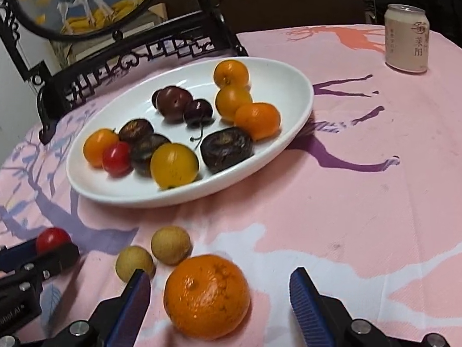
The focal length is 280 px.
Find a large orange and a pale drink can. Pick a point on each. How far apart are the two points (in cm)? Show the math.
Large orange: at (208, 296), depth ≈ 12.5 cm
Pale drink can: at (406, 38), depth ≈ 23.9 cm
Gap in the image plane ≈ 34.5 cm
Depth gap = 23.9 - 12.5 = 11.4 cm
Straight-line distance = √(gap in the image plane² + depth gap²) = √(34.5² + 11.4²) = 36.3 cm
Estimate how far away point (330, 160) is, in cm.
20.5
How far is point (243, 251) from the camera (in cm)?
17.2
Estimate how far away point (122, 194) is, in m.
0.229
